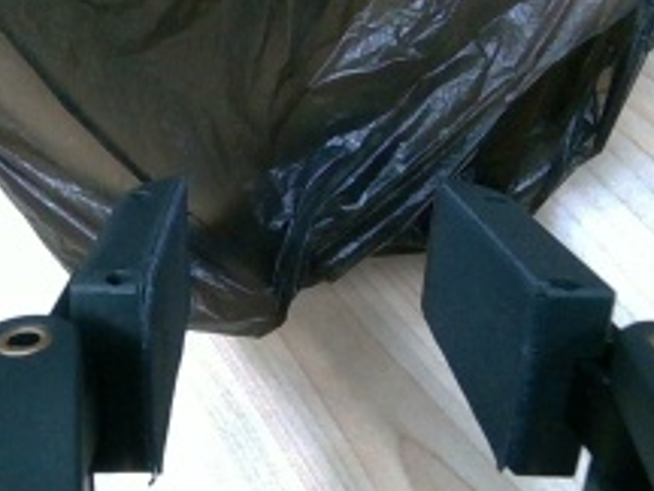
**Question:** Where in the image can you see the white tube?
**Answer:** I'd need a view that shows the white tube, and this one doesn't.

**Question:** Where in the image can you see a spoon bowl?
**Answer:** I don't see a spoon bowl.

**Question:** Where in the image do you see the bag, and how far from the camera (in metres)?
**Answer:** (286, 22), 0.101 meters

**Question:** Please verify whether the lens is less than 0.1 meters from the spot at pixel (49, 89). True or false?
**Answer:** true

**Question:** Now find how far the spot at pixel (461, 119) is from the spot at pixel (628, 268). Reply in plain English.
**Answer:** The vector from the spot at pixel (628, 268) to the spot at pixel (461, 119) has a length of 0.109 meters.

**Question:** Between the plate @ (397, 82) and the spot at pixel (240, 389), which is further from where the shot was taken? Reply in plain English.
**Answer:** I don't see a plate.

